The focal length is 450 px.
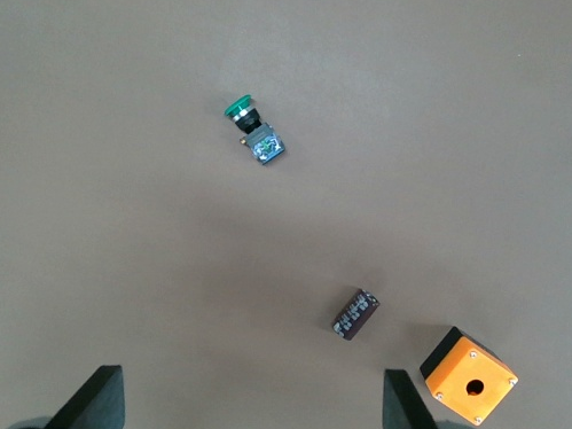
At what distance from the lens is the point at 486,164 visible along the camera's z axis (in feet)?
1.77

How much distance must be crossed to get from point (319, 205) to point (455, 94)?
210mm

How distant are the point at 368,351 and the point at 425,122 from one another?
30.4cm

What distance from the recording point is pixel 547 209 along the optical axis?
548mm

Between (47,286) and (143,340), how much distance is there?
14.6 cm

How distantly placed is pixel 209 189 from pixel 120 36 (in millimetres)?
210

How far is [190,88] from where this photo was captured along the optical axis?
0.54m

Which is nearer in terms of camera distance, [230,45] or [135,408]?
[230,45]

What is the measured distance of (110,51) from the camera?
53.2 cm

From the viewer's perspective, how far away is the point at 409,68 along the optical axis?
20.65 inches

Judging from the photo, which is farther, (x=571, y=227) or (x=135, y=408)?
(x=135, y=408)

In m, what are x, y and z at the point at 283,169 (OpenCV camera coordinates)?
(-0.003, -0.056, 0.550)

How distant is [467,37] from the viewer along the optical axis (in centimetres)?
51.6

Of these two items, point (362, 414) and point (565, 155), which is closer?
point (565, 155)

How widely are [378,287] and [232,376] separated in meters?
0.23

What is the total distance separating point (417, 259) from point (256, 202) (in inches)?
8.57

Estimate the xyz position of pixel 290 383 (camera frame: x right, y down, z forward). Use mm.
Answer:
(6, 230, 598)

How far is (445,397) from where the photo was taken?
53.2 cm

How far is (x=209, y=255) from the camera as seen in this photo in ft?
1.88

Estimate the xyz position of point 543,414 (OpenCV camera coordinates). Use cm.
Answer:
(35.1, 27.2, 59.4)

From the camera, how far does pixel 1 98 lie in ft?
1.79
